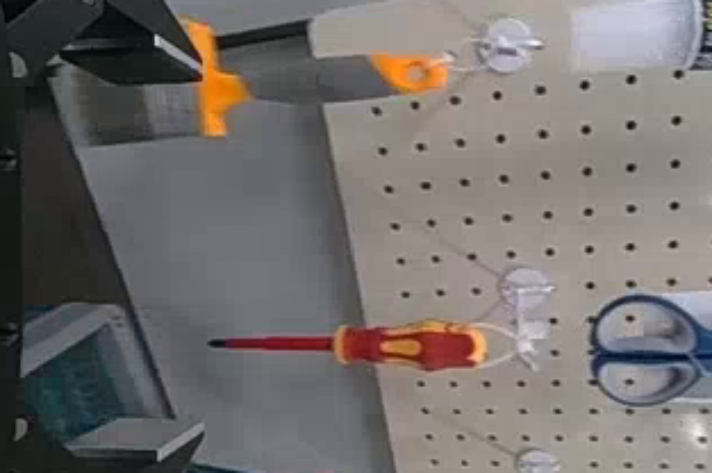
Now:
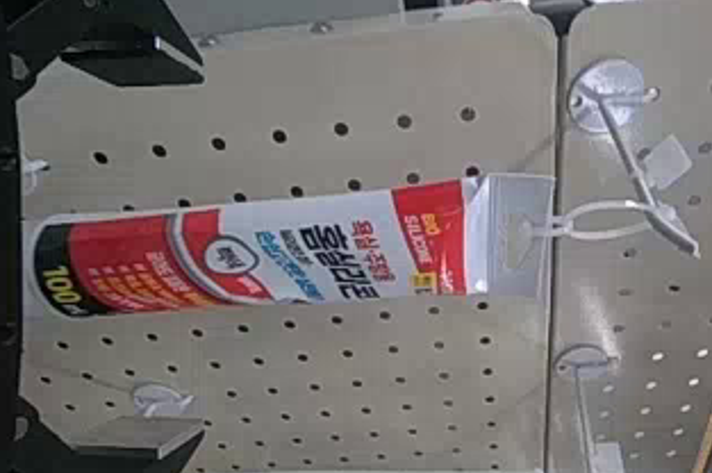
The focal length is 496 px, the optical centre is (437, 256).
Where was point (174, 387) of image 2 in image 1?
[543, 272]
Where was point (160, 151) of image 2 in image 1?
hidden
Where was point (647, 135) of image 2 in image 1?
out of view
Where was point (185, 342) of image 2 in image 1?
[574, 221]
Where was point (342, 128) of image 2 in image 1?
out of view
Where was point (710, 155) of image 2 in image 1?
out of view
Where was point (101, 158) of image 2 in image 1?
hidden
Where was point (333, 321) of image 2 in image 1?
out of view
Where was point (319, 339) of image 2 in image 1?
[695, 225]
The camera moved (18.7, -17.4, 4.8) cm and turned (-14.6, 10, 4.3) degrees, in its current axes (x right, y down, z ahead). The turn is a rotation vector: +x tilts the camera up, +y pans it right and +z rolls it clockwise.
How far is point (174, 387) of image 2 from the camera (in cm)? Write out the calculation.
In image 1: (543, 272)
Lens distortion: small
Without the rotation = (543, 272) rotated by (14.6, -10, -4.3) degrees = (452, 140)
Parallax in x = 452 - 174 = 278 px
Pixels from centre = 452 - 437 = 15 px
Depth = (focal length * move right - pixels from centre * move ahead) / parallax = (496 * 18.7 - 15 * 4.8) / 278 = (9275.2 - 72) / 278 = 9203.2 / 278 = 33.1 cm
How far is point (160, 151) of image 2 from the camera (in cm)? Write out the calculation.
In image 1: hidden, so can't triangulate
Depth by eye ≈ 23.0 cm
